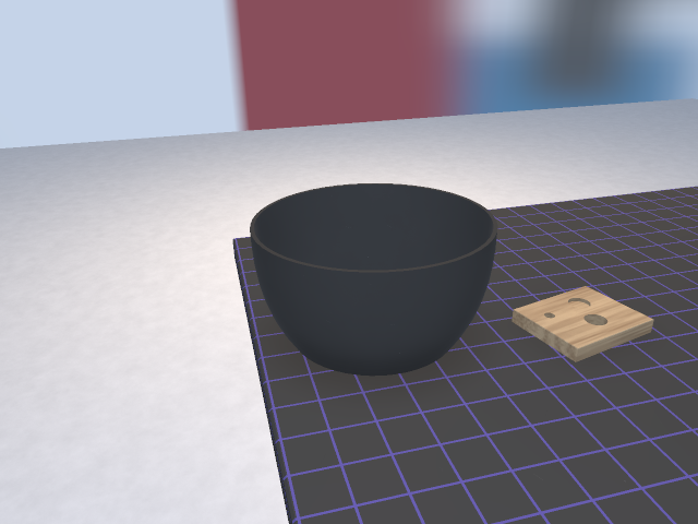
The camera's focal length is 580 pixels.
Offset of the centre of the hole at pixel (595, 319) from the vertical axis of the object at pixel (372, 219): 19.8 cm
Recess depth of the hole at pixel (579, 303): 0.4 cm
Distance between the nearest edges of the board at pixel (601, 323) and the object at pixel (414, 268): 4.2 cm
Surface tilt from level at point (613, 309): 0 degrees
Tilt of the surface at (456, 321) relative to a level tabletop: 75 degrees
